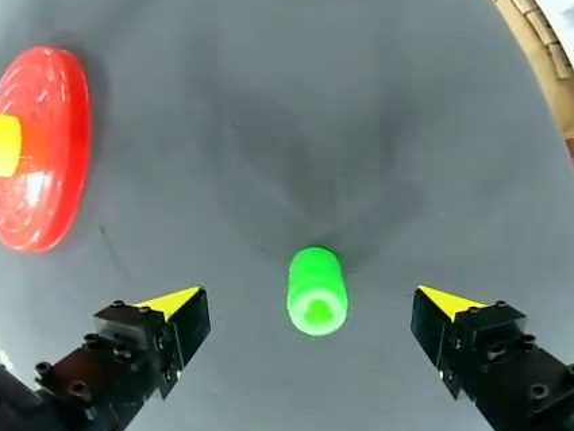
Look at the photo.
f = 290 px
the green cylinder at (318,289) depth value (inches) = 4.3
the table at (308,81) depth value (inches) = 5.8
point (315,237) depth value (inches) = 6.2
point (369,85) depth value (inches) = 5.6
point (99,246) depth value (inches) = 6.8
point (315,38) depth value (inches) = 5.6
